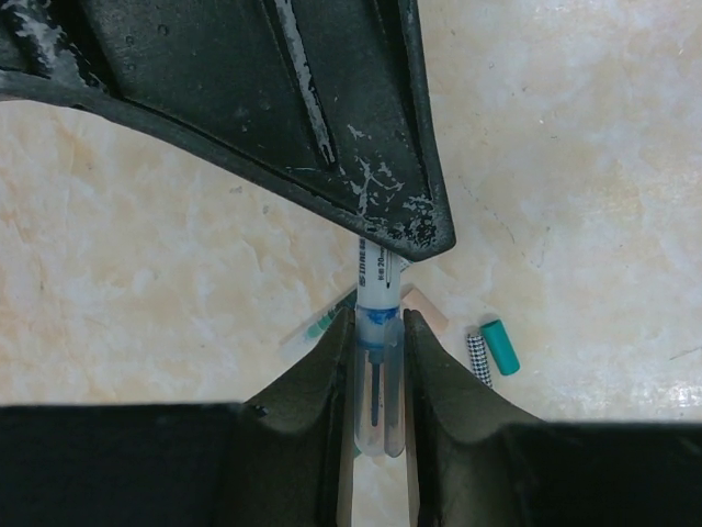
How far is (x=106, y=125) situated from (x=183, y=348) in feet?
0.58

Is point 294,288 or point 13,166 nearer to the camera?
point 294,288

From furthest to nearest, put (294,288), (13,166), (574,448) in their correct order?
1. (13,166)
2. (294,288)
3. (574,448)

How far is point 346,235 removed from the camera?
0.30m

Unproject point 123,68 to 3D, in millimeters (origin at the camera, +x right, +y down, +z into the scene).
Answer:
(-42, -36, 89)

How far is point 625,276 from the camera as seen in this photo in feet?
0.79

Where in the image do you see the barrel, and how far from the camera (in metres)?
(376, 272), 0.118 metres

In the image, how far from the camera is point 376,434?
12.6 cm

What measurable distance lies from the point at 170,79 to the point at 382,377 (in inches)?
3.26

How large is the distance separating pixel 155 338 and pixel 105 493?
1.210 ft

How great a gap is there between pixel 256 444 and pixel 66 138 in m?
0.42

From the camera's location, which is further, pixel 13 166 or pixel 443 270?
pixel 13 166

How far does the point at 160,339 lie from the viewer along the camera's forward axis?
1.216 feet

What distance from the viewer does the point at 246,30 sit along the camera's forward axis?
0.09 meters

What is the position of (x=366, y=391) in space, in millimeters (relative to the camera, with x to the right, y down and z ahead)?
(4, 33, 123)

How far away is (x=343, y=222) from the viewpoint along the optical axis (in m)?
0.11

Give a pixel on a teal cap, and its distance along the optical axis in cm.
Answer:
[499,346], 26.3 cm

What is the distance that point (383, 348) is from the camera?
12.0cm

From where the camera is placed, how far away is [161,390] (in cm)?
37.7
